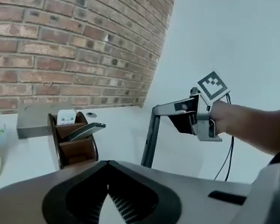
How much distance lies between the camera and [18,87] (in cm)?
27.8

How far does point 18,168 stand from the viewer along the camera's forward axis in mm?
166

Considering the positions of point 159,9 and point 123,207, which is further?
point 159,9

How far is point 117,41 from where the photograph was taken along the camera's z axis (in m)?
0.550

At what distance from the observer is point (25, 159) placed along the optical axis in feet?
0.646

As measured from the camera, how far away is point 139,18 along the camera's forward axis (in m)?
0.583

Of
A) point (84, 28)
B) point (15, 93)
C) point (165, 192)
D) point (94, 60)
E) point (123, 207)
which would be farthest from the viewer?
point (94, 60)

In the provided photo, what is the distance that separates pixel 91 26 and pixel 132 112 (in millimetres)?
582

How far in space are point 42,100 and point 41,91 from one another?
4.1 cm

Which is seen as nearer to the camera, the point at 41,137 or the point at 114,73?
the point at 41,137

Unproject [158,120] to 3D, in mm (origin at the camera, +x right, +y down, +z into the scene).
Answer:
(51, 24, 322)

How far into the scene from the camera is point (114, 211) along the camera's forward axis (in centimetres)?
21.9

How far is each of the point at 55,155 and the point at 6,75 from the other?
0.385 metres

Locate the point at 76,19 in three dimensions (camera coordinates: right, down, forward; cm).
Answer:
(-23.8, -39.1, 33.8)

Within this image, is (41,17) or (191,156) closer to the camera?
(41,17)

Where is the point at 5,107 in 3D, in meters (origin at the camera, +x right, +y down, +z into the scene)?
(-0.534, -0.011, 0.255)

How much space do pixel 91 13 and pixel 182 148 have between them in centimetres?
80.2

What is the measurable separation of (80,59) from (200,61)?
776 millimetres

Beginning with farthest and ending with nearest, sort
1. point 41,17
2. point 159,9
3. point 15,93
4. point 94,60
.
point 159,9, point 94,60, point 15,93, point 41,17

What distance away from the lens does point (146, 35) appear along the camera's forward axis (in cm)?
69.0

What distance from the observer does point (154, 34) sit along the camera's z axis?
745 mm

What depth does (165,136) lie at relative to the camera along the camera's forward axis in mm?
661

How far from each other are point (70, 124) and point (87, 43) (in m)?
0.394
